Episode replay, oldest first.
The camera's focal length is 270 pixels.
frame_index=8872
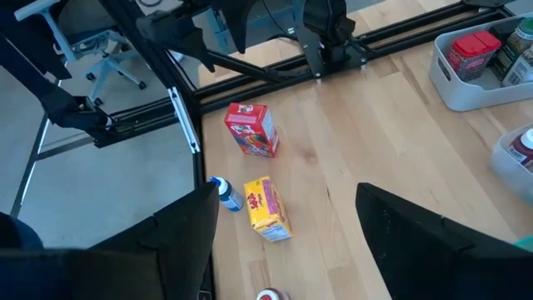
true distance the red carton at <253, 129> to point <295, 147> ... 12.1 centimetres
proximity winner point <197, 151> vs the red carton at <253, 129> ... The red carton at <253, 129>
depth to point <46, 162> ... 199.9 centimetres
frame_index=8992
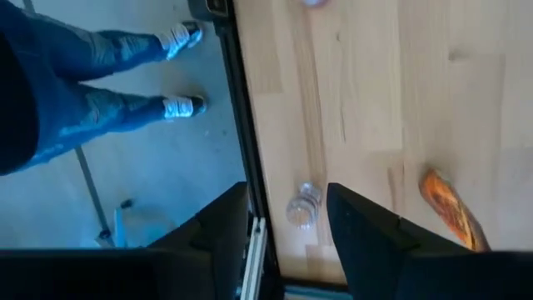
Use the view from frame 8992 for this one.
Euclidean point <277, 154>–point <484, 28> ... 26.8 centimetres
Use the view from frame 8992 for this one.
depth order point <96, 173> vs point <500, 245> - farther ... Point <96, 173>
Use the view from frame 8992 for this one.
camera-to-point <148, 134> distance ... 155.9 centimetres
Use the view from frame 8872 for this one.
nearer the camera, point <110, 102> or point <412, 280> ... Point <412, 280>
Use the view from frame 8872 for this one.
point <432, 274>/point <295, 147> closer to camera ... Point <432, 274>
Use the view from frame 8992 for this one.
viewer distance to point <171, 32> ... 122.2 centimetres
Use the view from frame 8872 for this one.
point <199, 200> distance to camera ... 8.6 centimetres
